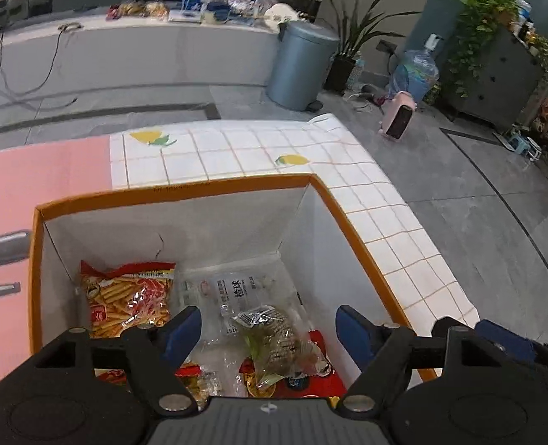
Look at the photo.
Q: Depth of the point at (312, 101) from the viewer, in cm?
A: 139.6 centimeters
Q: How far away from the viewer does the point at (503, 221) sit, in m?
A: 1.360 meters
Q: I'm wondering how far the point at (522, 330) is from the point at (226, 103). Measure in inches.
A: 61.6 inches
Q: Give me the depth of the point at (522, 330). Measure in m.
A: 0.896 meters
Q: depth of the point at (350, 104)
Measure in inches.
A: 63.4 inches
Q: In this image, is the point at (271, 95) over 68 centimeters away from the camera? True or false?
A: true
